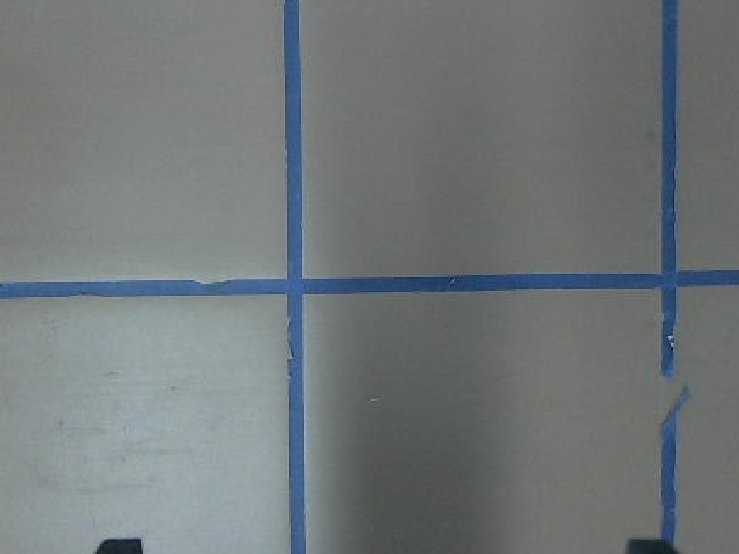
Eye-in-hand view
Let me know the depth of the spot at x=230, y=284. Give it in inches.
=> About 19.8 inches.
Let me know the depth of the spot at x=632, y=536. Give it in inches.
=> About 20.7 inches.
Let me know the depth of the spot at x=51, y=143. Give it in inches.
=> About 19.4 inches.
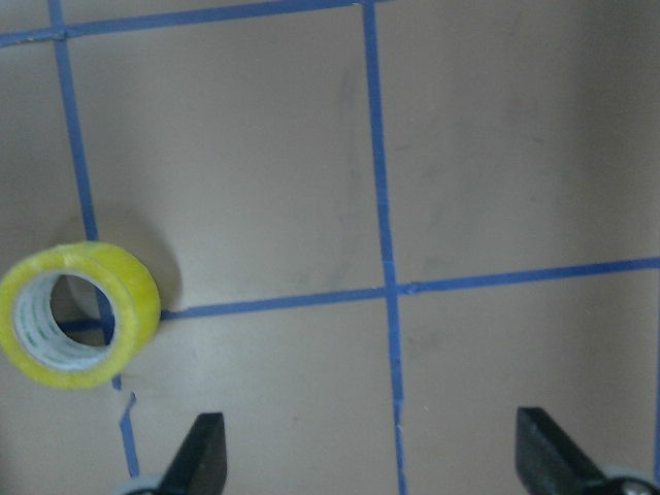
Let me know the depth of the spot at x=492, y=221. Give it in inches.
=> About 15.8 inches.
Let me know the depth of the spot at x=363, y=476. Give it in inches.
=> About 17.4 inches.
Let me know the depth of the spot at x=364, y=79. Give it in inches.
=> About 15.0 inches.
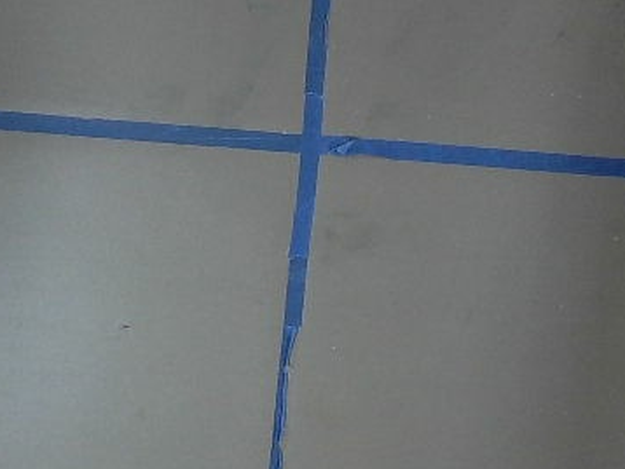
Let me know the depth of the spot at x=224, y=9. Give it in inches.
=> About 16.5 inches.
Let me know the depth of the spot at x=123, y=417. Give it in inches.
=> About 18.1 inches.
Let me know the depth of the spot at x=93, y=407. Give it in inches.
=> About 18.0 inches.
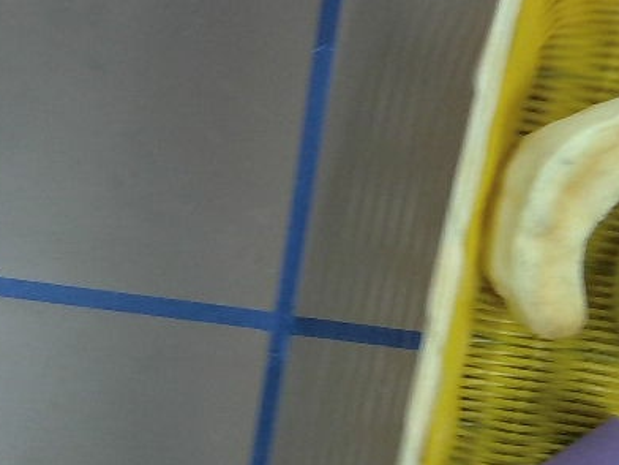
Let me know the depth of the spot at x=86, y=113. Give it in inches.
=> About 14.0 inches.
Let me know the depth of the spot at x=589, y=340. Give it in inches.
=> About 15.1 inches.
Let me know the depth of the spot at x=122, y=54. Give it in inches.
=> About 13.8 inches.
